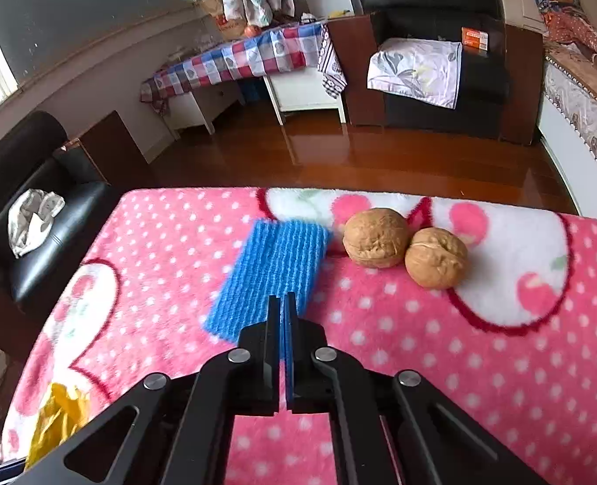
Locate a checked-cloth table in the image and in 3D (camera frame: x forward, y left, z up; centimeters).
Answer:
(242,61), at (109.6, 26.0, 89.1)

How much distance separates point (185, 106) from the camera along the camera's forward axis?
1.49m

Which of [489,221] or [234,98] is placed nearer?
[489,221]

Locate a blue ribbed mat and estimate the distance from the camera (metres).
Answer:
(273, 276), 0.160 metres

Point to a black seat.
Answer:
(66, 224)

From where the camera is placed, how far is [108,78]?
1.12 meters

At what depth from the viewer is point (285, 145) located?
1.27m

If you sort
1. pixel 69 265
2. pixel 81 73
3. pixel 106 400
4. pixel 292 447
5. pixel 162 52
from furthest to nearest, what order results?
1. pixel 162 52
2. pixel 81 73
3. pixel 69 265
4. pixel 106 400
5. pixel 292 447

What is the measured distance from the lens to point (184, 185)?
130.0cm

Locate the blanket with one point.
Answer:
[497, 381]

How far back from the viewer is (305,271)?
0.16 m

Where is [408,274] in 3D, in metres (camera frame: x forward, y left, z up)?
(0.151, -0.066, -0.020)

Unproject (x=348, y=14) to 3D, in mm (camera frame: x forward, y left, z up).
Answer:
(934, -264, 1084)

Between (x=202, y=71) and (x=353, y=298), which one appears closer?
(x=353, y=298)

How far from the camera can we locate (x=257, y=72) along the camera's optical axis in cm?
112.6

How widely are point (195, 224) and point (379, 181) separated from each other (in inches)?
33.55

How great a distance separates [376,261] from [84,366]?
0.24 m

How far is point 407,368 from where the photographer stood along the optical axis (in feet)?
0.39

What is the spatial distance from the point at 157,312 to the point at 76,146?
87.5cm

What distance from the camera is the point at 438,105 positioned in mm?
886

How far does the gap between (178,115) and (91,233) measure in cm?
121.7
